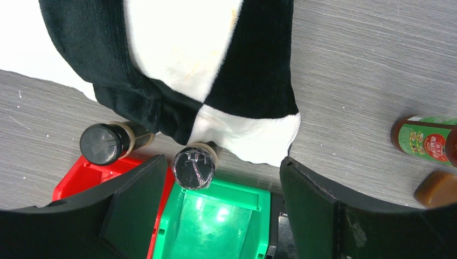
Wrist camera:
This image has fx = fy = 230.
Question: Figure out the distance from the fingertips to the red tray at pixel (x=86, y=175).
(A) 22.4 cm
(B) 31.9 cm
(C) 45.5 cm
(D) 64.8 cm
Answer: A

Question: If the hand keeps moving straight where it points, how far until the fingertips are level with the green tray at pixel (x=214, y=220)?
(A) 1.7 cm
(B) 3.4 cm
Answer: B

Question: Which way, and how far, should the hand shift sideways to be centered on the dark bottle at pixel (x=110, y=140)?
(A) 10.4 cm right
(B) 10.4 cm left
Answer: B

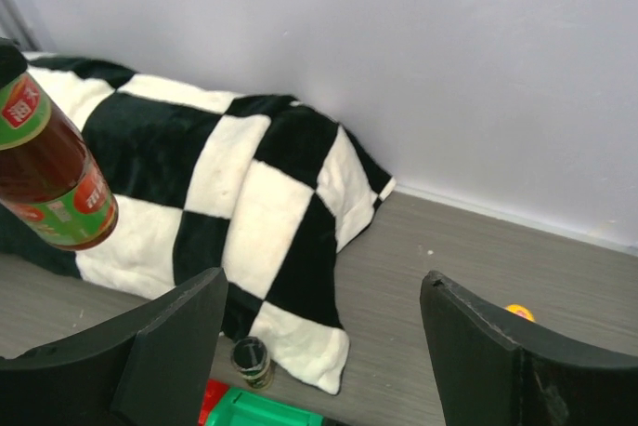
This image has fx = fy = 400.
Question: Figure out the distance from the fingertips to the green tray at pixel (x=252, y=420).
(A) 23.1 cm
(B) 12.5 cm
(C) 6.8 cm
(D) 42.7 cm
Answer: D

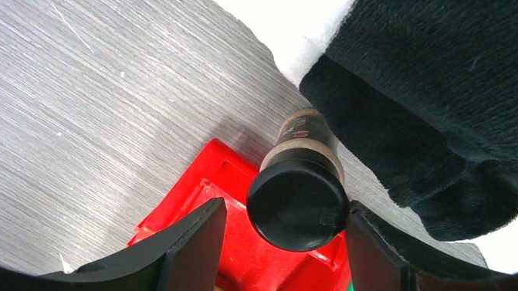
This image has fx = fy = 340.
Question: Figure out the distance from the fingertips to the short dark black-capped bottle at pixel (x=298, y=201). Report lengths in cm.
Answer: 1.8 cm

